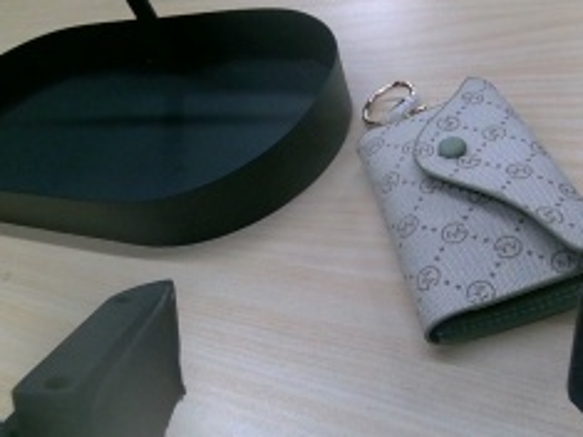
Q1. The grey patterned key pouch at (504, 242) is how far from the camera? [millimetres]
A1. 172 millimetres.

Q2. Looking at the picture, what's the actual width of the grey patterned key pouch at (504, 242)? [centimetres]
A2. 6.0 centimetres.

